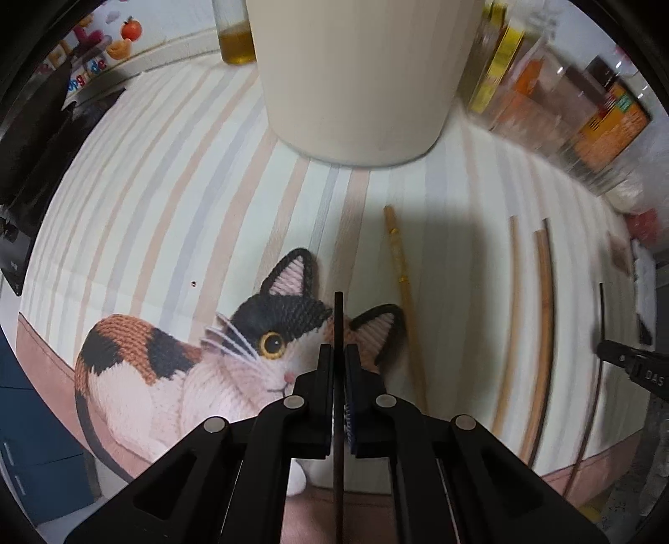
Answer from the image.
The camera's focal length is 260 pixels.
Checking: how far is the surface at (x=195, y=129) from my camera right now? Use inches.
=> 7.8 inches or so.
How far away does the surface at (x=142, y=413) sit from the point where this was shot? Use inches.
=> 5.3 inches from the camera.
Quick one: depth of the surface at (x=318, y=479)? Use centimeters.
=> The surface at (x=318, y=479) sits about 13.0 centimeters away.
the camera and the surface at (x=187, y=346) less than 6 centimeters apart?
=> no
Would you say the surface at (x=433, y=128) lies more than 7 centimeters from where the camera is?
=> yes
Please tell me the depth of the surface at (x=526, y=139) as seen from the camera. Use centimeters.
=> That's 19.3 centimeters.
